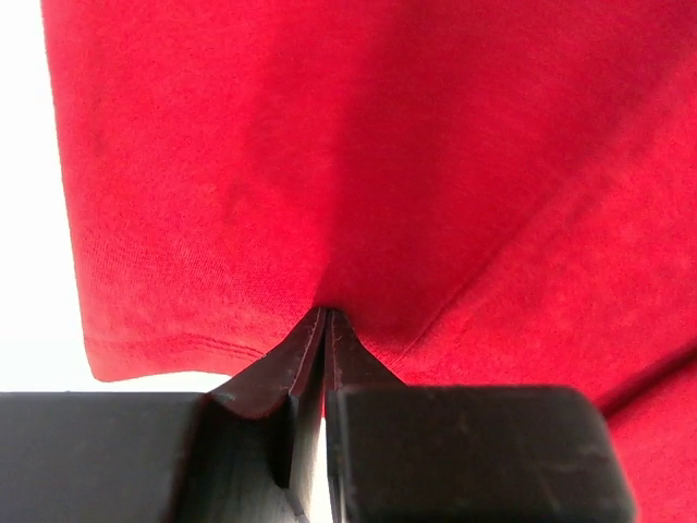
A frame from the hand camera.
The picture puts the surface at <659, 167> at a depth of 10.8 centimetres.
From the look of it, the surface at <501, 64> is 10.1 centimetres from the camera.
Seen from the camera, the surface at <155, 271> lies at a depth of 13.8 centimetres.
Between the surface at <357, 61> and the surface at <576, 371>, the object deeper in the scene is the surface at <576, 371>.
The surface at <218, 114> has a depth from the camera of 11.2 centimetres.
The range from the camera to the surface at <579, 260> is 12.5 centimetres.
